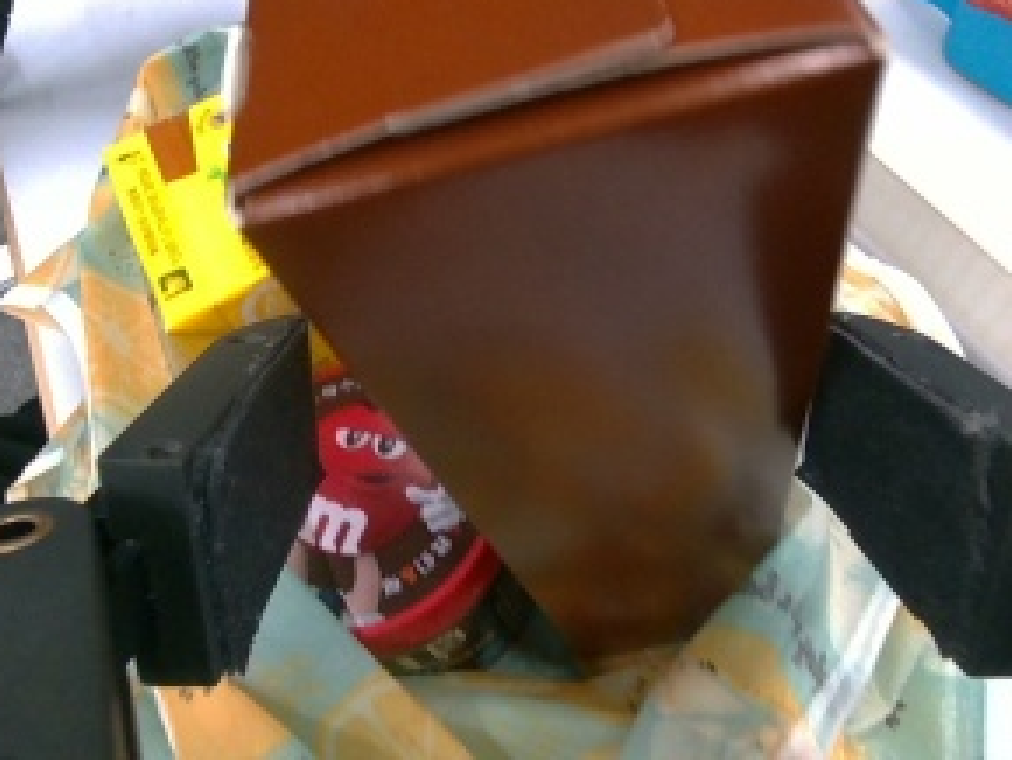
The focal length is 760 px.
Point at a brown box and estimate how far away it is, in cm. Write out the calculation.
Pixel: (551, 124)
Opposite edges: (292, 288), (831, 288)
Span in pixels = 831 - 292 = 539 px
Real span ≈ 4.6 cm
Depth = focal length * real span / span in pixels = 760 * 4.6 / 539 = 6.5 cm
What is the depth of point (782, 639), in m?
0.139
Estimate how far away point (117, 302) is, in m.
0.216
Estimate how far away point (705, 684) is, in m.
0.134
